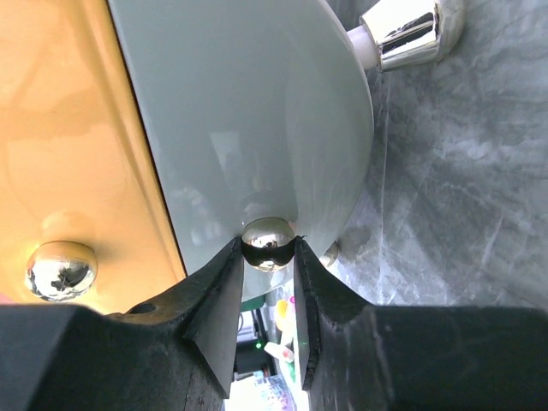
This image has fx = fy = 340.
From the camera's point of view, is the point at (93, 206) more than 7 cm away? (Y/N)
Y
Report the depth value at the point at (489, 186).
9.8 cm.
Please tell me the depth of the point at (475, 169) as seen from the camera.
Around 10.3 cm.
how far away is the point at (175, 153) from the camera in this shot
9.8 cm from the camera.
